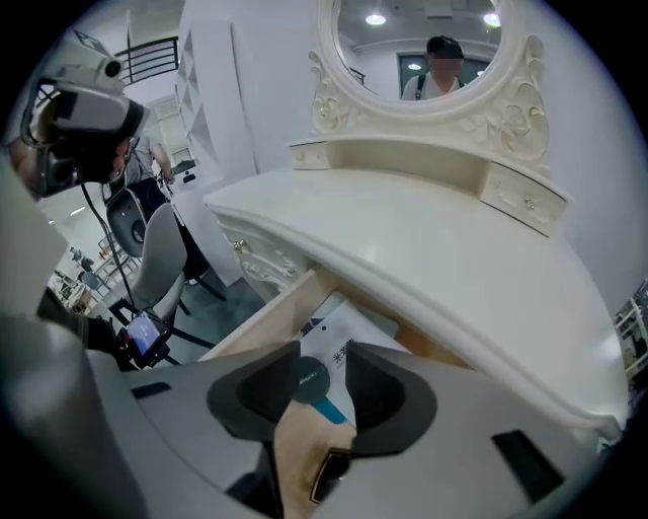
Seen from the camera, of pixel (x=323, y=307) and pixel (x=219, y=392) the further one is pixel (x=323, y=307).
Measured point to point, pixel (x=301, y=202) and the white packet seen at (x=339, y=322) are 182 mm apart.
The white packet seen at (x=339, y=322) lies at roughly 207 mm from the camera.
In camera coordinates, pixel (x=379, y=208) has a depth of 175 mm.
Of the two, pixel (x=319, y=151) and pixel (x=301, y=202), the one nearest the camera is pixel (x=301, y=202).
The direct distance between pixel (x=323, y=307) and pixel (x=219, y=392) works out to 197 mm.
